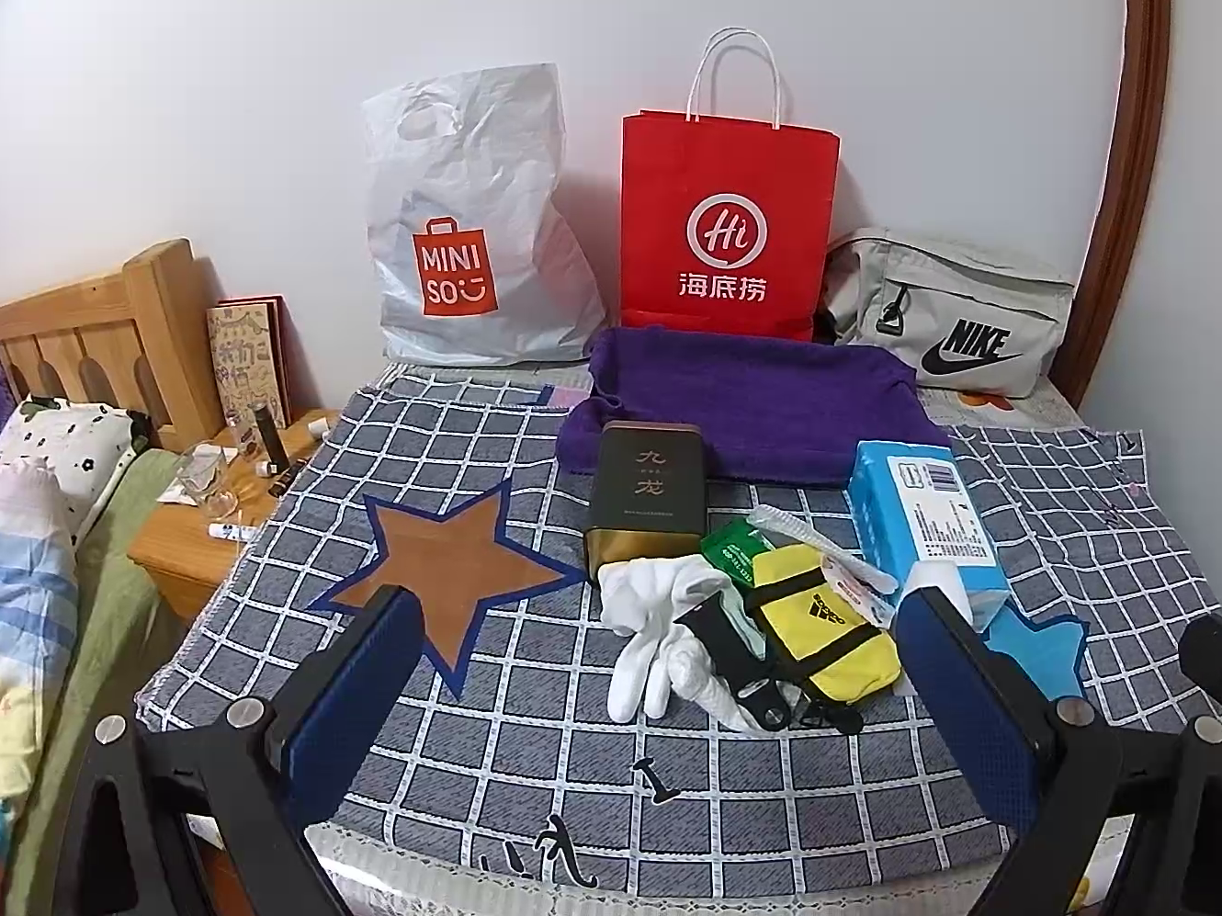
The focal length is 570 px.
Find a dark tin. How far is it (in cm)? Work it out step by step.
Position in the image: (648, 499)
Endpoints: (589, 502), (707, 502)
Span in the image = 707 − 589 = 118 px
Physical span ≈ 7.8 cm
Depth = focal length × physical span ÷ span in the image = 570 × 7.8 ÷ 118 = 37.7 cm
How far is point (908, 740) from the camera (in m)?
0.29
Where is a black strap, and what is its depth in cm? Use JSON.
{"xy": [735, 656], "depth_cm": 31.4}
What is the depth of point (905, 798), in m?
0.26
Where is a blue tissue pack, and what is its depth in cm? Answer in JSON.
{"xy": [929, 516], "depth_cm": 37.7}
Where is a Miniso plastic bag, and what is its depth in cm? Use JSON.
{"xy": [479, 250], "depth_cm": 50.2}
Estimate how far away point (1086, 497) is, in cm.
48.5
